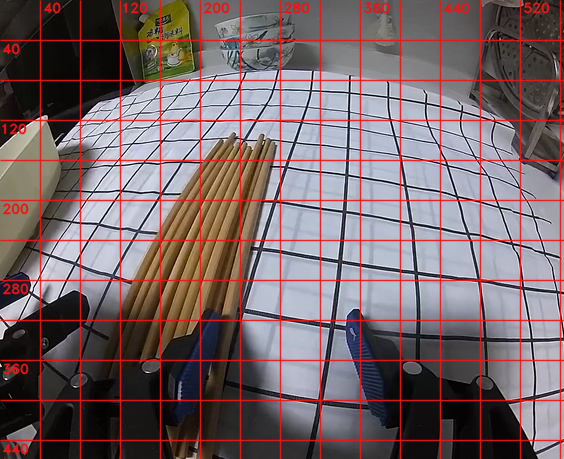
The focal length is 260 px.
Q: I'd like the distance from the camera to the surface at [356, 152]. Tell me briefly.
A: 21.1 cm, roughly.
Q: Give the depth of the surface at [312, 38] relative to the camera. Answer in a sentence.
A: Its depth is about 37.4 cm.
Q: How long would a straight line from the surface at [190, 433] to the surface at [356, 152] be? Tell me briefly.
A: Estimated: 22.7 cm.
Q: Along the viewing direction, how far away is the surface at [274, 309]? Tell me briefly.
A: Depth: 12.8 cm.
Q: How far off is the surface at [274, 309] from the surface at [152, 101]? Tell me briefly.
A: ~35.8 cm
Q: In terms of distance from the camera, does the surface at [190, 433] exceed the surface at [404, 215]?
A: no
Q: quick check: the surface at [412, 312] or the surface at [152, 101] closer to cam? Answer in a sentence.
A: The surface at [412, 312] is closer.
